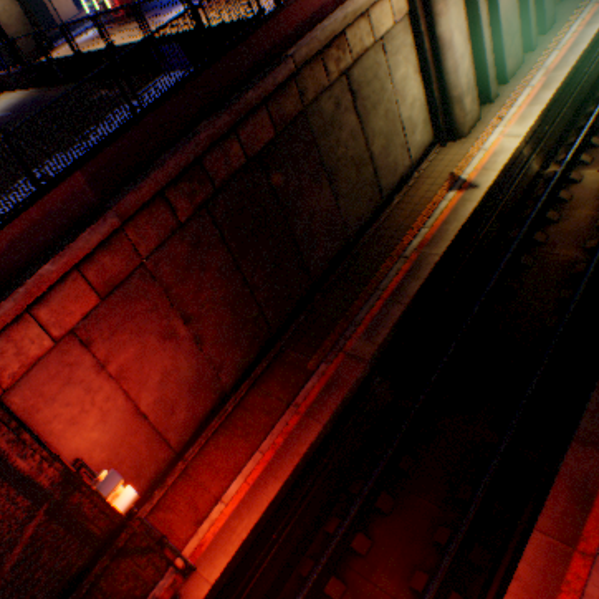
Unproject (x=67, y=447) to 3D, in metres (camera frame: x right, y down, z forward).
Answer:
(-4.75, 2.99, 10.51)

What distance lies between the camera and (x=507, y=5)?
762 inches

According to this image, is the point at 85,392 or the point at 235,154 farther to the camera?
the point at 235,154

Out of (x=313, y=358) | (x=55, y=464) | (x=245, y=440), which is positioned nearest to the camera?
(x=55, y=464)

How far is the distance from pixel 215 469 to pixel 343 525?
311 centimetres

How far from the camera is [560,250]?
15766 mm

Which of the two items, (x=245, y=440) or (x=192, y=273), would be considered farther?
(x=245, y=440)

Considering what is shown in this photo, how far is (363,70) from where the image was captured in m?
15.1

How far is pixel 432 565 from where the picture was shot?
1111 centimetres

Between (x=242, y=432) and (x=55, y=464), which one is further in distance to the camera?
(x=242, y=432)

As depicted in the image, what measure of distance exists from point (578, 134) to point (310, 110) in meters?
10.8

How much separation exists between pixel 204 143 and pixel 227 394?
6458mm

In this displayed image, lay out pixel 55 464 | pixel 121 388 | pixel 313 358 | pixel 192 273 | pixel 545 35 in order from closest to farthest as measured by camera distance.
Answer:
pixel 55 464
pixel 121 388
pixel 192 273
pixel 313 358
pixel 545 35

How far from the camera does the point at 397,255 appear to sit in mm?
15843

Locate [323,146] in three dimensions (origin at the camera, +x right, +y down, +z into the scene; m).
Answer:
(0.61, -4.27, 14.56)

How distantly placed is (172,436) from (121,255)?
4773 mm

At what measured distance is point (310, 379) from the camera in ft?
44.7

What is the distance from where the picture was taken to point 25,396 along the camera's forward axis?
9.54 m

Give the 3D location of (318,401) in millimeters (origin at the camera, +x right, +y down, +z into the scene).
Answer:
(386, 2408, 13111)

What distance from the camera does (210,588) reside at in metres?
10.8

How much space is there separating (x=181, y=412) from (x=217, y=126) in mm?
6766

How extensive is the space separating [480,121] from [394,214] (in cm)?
550

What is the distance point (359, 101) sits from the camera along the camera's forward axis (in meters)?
15.4
